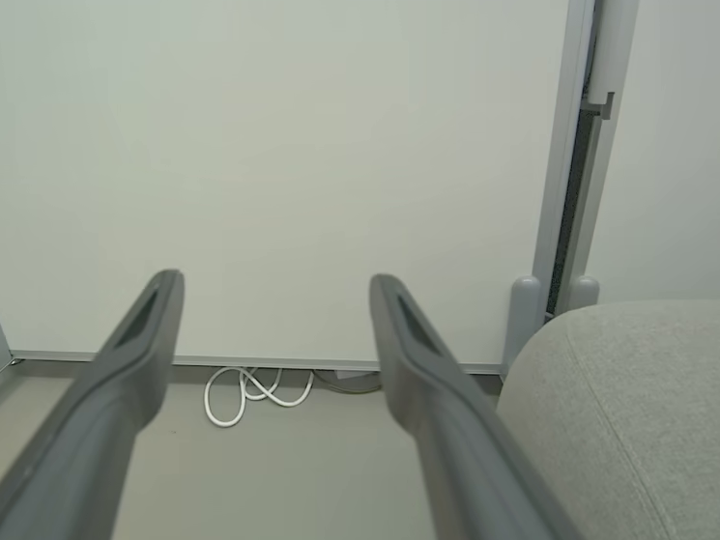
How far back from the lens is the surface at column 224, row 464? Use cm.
72.1 cm or so.
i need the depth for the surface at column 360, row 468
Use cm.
It's 72.9 cm away.
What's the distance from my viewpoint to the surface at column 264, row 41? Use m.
0.607 m or so.
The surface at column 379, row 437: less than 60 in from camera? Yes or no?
yes
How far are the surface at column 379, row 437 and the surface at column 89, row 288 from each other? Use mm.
Close to 562 mm.
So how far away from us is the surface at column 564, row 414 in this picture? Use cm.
39.3 cm from the camera.
